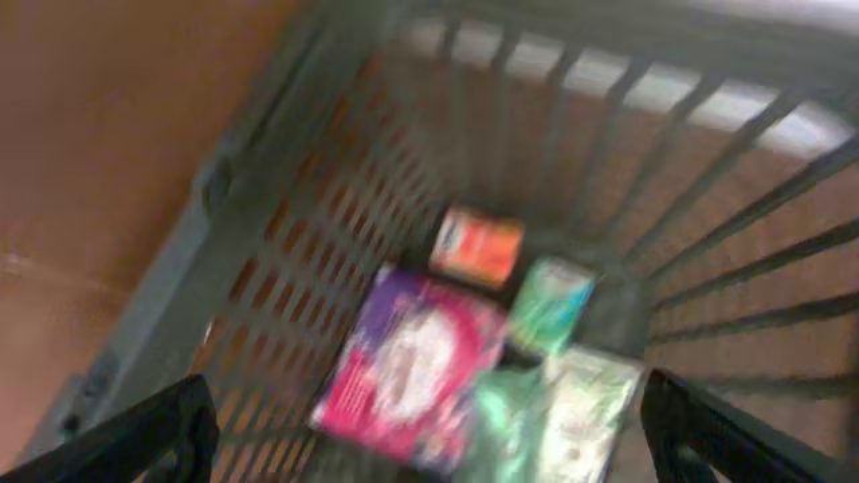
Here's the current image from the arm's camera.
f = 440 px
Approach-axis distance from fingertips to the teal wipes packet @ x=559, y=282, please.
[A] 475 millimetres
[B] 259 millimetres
B
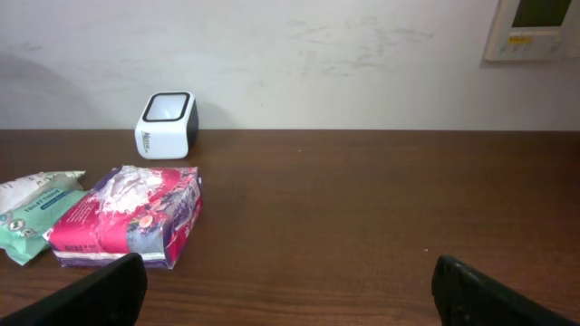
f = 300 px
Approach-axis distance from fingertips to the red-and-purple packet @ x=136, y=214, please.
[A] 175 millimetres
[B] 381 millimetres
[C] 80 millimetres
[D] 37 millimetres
A
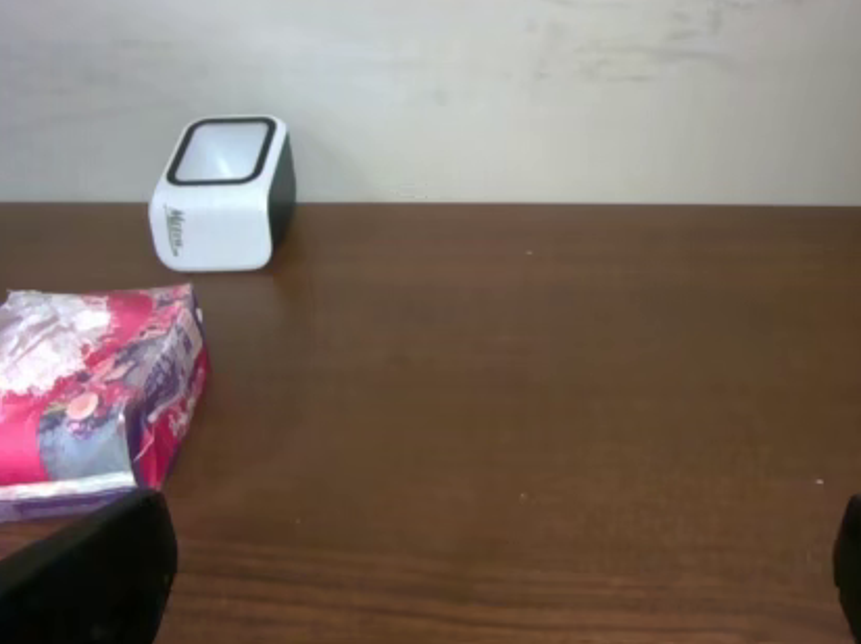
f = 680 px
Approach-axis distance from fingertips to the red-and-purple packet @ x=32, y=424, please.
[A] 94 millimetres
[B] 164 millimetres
B
